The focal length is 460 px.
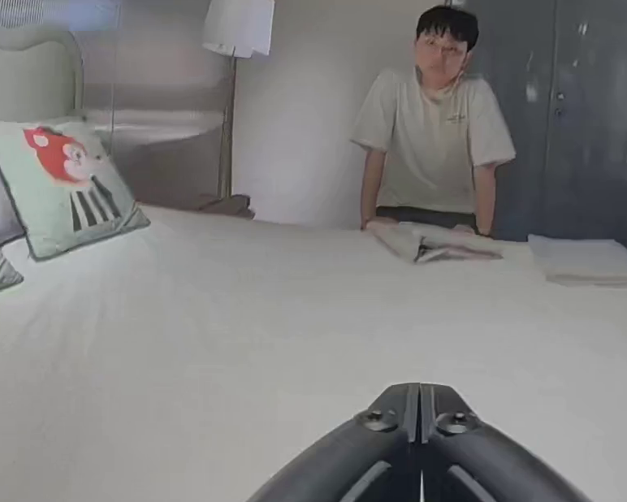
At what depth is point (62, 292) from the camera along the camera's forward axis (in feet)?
2.817

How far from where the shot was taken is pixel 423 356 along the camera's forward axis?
2.207ft

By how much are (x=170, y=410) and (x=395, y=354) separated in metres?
0.332

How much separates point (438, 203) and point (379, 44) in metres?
1.534

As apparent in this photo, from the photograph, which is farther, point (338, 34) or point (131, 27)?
point (338, 34)

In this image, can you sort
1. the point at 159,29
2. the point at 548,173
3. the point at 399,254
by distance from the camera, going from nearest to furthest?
the point at 399,254, the point at 159,29, the point at 548,173

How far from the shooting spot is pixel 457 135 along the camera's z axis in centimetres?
143.8

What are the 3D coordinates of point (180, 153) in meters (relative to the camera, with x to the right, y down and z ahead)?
(-0.759, -0.520, 2.519)

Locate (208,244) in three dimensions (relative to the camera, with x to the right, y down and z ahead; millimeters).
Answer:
(-277, -14, 1207)

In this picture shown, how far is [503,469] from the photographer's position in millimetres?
80

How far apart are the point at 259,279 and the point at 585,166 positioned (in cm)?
240.6

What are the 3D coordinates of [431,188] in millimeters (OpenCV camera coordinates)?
(403, -212, 1538)

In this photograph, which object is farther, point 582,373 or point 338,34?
point 338,34

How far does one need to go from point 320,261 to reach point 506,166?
78.55 inches

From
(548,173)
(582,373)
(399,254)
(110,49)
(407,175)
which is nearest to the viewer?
(582,373)

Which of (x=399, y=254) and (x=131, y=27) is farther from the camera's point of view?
(x=131, y=27)

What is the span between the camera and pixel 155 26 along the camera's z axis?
2091 mm

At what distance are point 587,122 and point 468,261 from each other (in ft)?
6.538

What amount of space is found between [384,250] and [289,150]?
1.875m

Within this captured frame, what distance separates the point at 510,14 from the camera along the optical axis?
235.9cm

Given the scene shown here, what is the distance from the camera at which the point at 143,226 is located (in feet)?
4.381

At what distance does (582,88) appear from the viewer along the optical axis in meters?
2.356

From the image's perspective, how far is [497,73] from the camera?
2484 millimetres
